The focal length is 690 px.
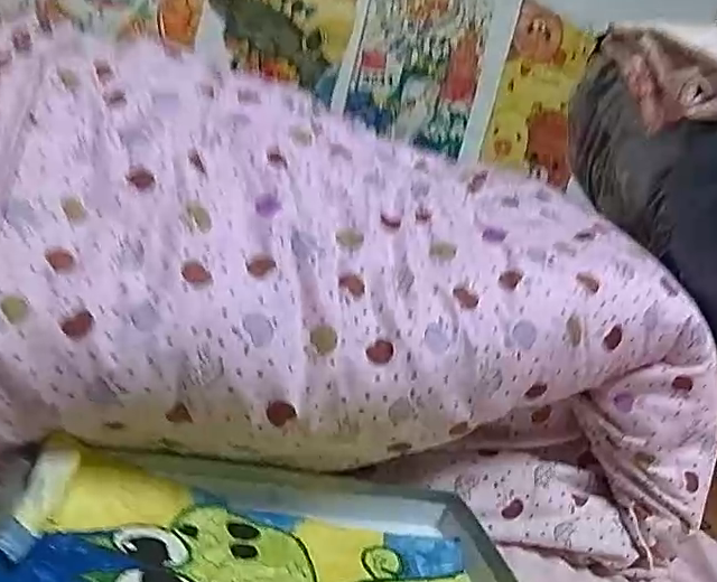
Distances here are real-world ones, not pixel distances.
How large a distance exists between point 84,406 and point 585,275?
38.0cm

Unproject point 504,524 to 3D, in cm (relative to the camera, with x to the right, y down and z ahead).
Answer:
(13.0, 19.4, 56.1)

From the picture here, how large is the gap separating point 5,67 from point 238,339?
286 mm

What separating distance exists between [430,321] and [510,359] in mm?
64

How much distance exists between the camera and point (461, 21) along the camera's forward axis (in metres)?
1.263

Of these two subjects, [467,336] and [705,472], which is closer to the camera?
[467,336]

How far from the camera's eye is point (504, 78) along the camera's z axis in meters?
1.339

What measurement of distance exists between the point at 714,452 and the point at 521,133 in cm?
93.7

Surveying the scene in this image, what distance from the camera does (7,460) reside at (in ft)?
1.343

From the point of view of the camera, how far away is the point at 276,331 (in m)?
0.431

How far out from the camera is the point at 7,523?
36.4cm

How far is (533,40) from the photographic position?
1.342 meters

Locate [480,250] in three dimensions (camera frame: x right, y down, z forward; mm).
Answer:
(93, -34, 526)

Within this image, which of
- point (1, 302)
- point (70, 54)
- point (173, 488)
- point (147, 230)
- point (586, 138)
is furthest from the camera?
point (586, 138)

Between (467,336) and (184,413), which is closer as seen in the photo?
(184,413)

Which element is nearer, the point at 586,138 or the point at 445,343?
the point at 445,343

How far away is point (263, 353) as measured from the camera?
425 millimetres

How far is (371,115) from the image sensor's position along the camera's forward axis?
1246 millimetres

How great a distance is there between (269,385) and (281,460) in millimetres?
85

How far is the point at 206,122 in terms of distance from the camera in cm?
52.9

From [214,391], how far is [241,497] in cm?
12.1

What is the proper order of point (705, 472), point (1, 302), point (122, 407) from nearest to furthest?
1. point (1, 302)
2. point (122, 407)
3. point (705, 472)

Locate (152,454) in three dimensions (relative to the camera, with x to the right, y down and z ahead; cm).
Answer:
(-14.8, 11.6, 46.9)
